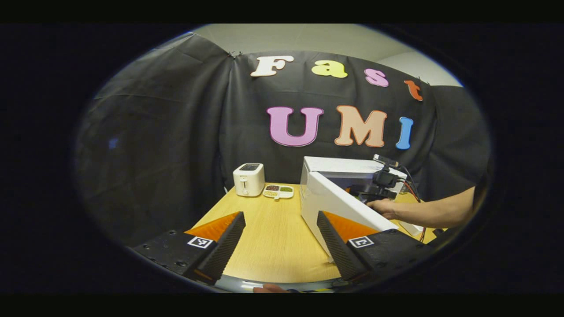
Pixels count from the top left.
1. So how far away from us is the small divided dish at x=278, y=191 in this picture? Answer in inches.
30.4 in
2. Please give distance of the point at x=231, y=110 from the small divided dish at x=278, y=191. Answer in inches.
23.9 in
3. Is the point at x=368, y=87 farther from the camera than the point at x=305, y=234? Answer yes or no.
Yes
4. Compared with the point at x=246, y=107, is the point at x=176, y=125 closer to the camera? Answer yes or no.
Yes
5. Say which is more distant from the camera: the point at x=231, y=110 or the point at x=301, y=210.
The point at x=231, y=110
